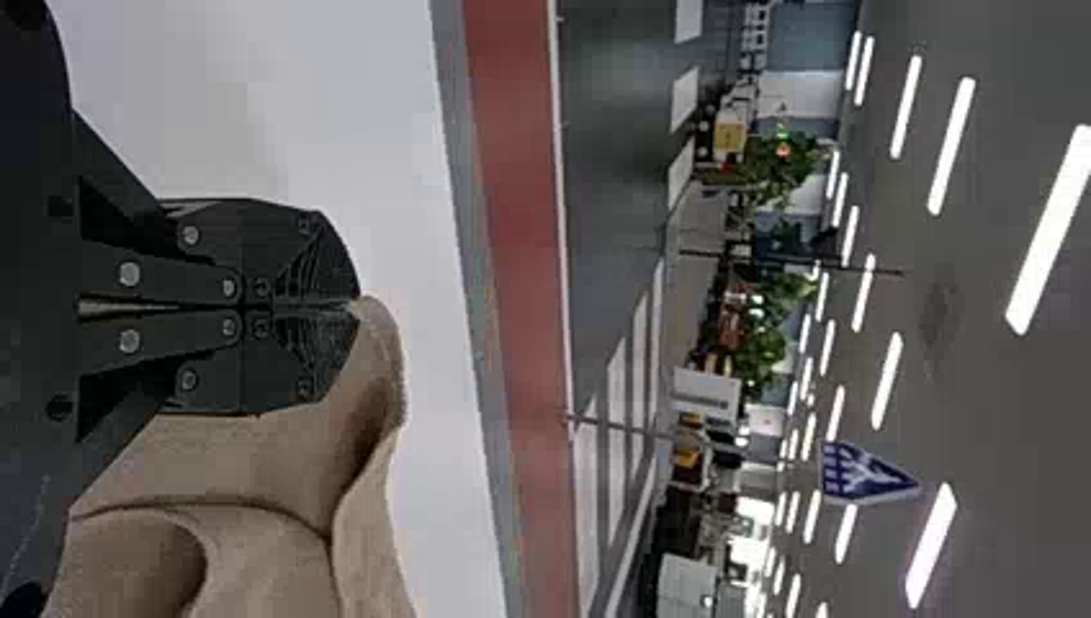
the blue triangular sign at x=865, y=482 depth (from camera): 10 feet
